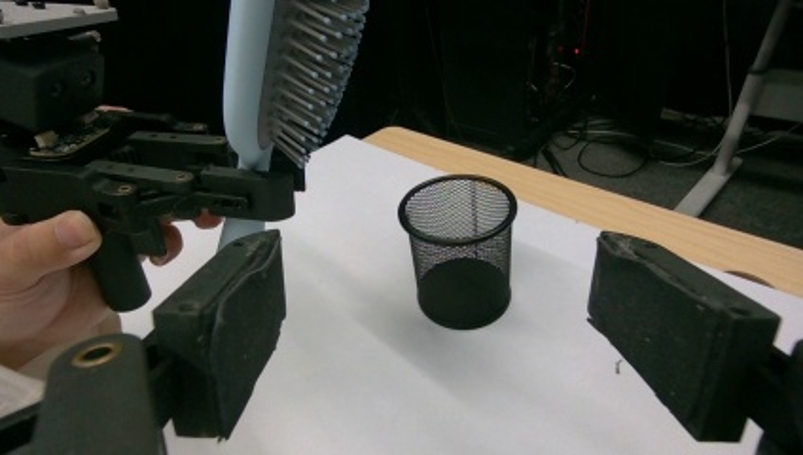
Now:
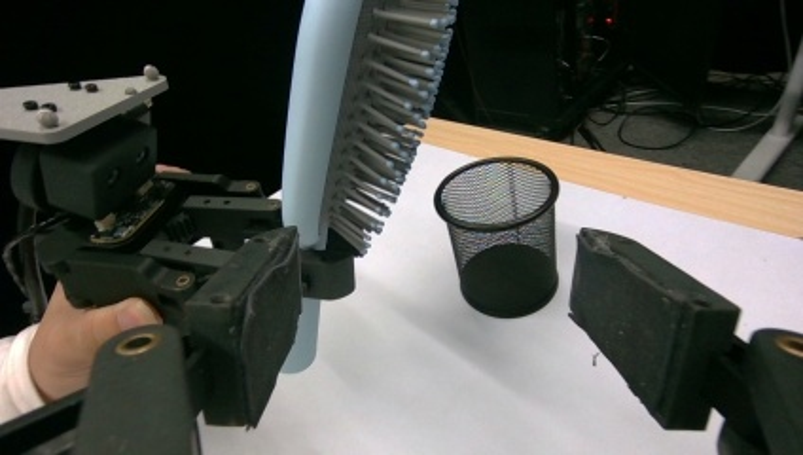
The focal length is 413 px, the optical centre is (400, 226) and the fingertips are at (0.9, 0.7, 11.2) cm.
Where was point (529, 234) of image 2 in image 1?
[487, 250]
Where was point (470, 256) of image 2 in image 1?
[429, 268]
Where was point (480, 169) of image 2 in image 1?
[444, 184]
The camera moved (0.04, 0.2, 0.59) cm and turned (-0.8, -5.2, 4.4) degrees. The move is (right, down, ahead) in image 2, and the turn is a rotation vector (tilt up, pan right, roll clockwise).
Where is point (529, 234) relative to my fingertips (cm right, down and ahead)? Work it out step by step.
Same point in image 1: (487, 250)
Lens distortion: small
Without the rotation = (487, 250) rotated by (0.8, 5.2, -4.4) degrees = (528, 236)
Disparity in y = 236 - 234 = 2 px, too small to triangulate
Depth ~ 27.9 cm
Right of the camera = (x - centre x) * depth / focal length = (529 - 400) * 27.9 / 413 = 8.7 cm
Down from the camera = (y - centre y) * depth / focal length = (234 - 226) * 27.9 / 413 = 0.5 cm
Offset = (right, down, depth) - fingertips = (8.7, 0.5, 27.9) - (0.9, 0.7, 11.2) = (7.8, -0.2, 16.7) cm
Between the fingers? no
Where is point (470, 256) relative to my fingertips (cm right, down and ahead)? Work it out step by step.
Same point in image 1: (429, 268)
Lens distortion: small
Without the rotation = (429, 268) rotated by (0.8, 5.2, -4.4) degrees = (470, 259)
Disparity in y = 259 - 256 = 3 px, too small to triangulate
Depth ~ 30.0 cm
Right of the camera = (x - centre x) * depth / focal length = (470 - 400) * 30.0 / 413 = 5.1 cm
Down from the camera = (y - centre y) * depth / focal length = (256 - 226) * 30.0 / 413 = 2.2 cm
Offset = (right, down, depth) - fingertips = (5.1, 2.2, 30.0) - (0.9, 0.7, 11.2) = (4.2, 1.5, 18.8) cm
Between the fingers? no
